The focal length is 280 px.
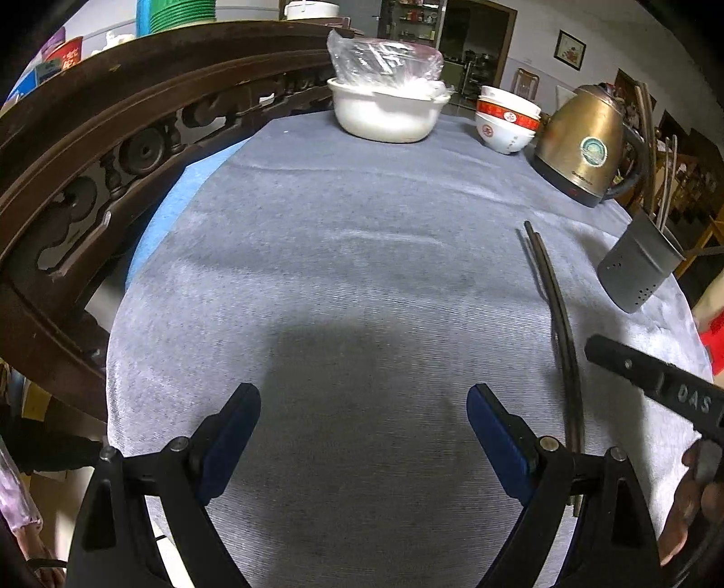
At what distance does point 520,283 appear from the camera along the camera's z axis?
231 millimetres

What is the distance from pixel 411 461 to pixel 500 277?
0.178m

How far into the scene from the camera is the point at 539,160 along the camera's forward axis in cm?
36.1

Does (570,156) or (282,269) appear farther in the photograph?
(570,156)

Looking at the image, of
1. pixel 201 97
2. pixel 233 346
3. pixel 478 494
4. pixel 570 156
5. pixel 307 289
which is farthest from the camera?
pixel 570 156

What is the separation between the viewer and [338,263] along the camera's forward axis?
222mm

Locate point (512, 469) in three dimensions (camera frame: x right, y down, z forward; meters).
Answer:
(0.047, 0.049, 0.067)

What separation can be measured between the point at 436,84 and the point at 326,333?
1.160 ft

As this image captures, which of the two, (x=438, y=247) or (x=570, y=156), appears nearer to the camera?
(x=438, y=247)

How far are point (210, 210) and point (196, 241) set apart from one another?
0.164ft

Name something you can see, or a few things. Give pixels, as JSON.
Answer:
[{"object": "gold kettle", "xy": [584, 145]}, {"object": "plastic bag", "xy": [386, 64]}]

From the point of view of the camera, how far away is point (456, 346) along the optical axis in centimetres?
18.8

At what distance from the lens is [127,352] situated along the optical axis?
0.509ft

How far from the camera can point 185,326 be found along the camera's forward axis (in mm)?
175

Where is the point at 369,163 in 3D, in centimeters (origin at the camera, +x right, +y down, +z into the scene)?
(1.2, -19.4, 33.1)

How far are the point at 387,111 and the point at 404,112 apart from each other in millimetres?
22

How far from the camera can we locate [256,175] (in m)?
0.295

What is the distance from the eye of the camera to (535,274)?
24.1 centimetres
